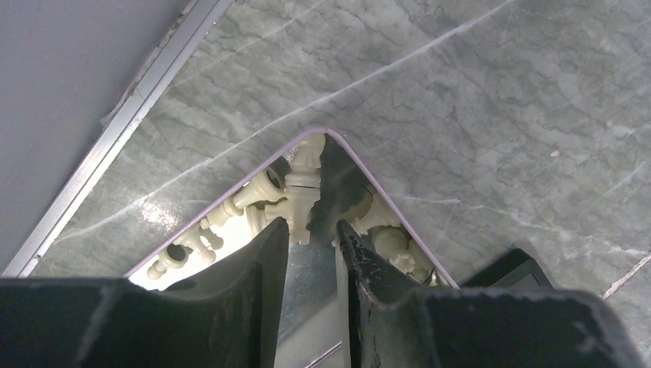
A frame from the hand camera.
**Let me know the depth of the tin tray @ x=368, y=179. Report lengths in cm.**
17.8 centimeters

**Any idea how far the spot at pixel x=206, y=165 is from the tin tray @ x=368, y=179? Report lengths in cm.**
8.6 centimeters

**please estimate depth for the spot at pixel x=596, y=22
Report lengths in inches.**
6.7 inches

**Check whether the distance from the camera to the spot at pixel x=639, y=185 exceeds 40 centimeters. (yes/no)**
no

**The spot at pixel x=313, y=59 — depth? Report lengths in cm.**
16.5 centimeters

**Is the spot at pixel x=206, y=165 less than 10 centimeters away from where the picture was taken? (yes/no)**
no

